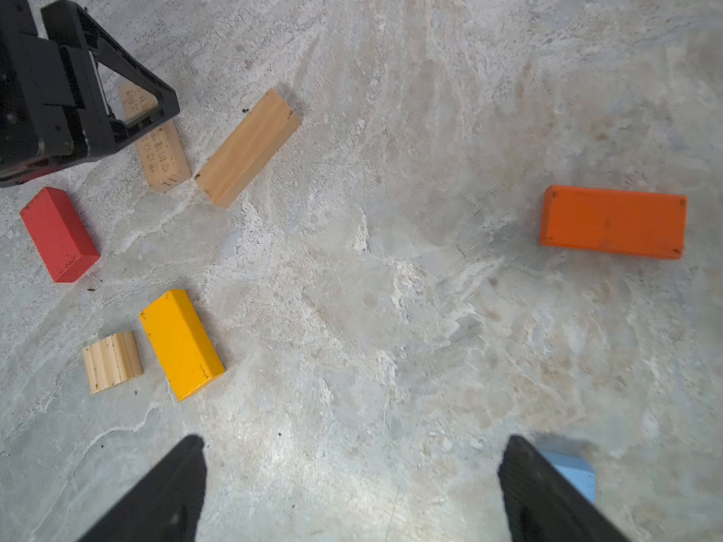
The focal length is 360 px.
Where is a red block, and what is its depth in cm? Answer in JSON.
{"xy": [57, 232], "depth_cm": 25.7}
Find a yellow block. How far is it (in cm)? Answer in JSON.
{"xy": [180, 340], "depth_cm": 23.1}
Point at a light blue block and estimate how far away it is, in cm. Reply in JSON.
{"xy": [580, 468], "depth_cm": 18.2}
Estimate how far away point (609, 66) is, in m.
0.21
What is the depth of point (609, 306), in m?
0.20
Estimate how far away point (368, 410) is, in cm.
21.9
